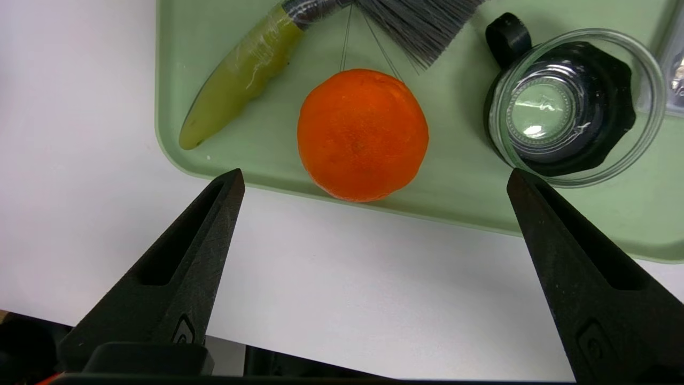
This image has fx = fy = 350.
If the image is read out row by row starting from the top, is the brush at pixel x=421, y=23 reached after the orange at pixel x=362, y=130?
no
With y growing downward, would a filter keeping objects whose y is greater than the y of the brush at pixel x=421, y=23 keep the orange at pixel x=362, y=130?
yes
